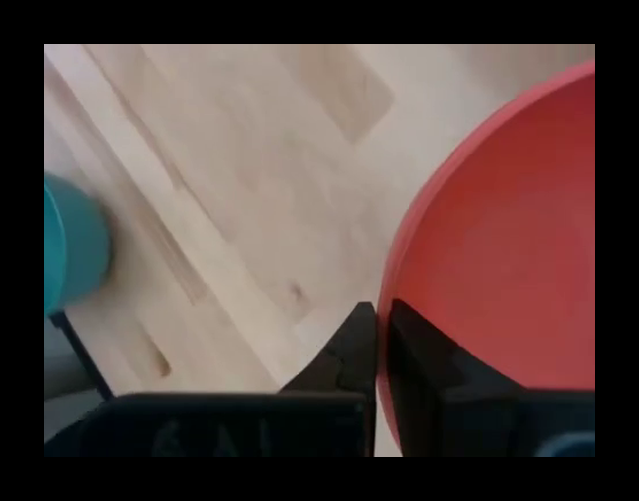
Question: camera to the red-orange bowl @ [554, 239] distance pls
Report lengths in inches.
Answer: Somewhere near 5 in.

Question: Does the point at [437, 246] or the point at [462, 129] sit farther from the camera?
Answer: My answer is the point at [462, 129].

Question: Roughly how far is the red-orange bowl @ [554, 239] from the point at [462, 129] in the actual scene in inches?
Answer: It's about 6 in.

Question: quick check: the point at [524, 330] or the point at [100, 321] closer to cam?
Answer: the point at [524, 330]

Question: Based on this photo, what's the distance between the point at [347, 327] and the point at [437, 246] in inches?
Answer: It's about 2 in.

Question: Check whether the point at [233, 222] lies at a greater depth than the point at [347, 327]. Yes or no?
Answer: Yes

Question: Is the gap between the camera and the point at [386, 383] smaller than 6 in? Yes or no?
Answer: Yes

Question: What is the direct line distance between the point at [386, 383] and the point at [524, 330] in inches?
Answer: About 3 in, straight-line.

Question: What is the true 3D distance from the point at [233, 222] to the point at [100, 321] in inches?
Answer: The distance is about 8 in.

